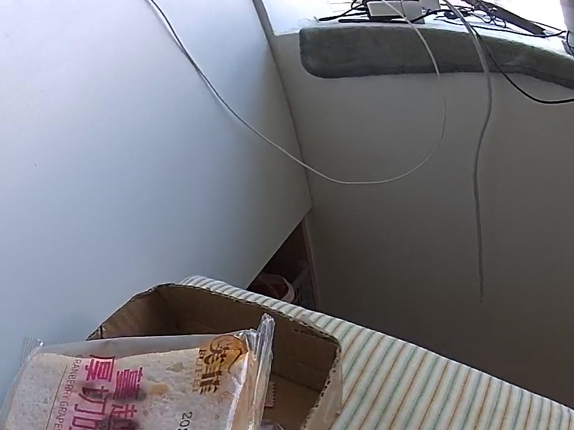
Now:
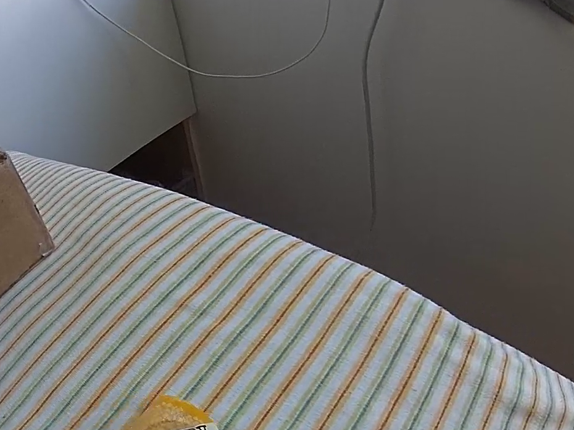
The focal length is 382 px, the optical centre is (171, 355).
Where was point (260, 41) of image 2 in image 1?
[378, 143]
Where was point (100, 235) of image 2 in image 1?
[382, 392]
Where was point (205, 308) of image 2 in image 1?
out of view
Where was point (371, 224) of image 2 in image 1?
[476, 303]
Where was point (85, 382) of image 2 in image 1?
out of view
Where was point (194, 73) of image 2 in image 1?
[310, 170]
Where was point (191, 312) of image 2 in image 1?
out of view
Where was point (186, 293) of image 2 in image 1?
out of view
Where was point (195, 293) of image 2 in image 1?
out of view
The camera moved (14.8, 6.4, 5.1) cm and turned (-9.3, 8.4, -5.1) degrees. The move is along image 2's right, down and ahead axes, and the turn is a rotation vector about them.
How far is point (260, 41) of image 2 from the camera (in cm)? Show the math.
Same point in image 1: (378, 143)
Lens distortion: too large to triangulate
Estimated depth ~ 36.1 cm
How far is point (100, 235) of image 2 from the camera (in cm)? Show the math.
Same point in image 1: (382, 392)
Lens distortion: too large to triangulate
Estimated depth ~ 20.2 cm
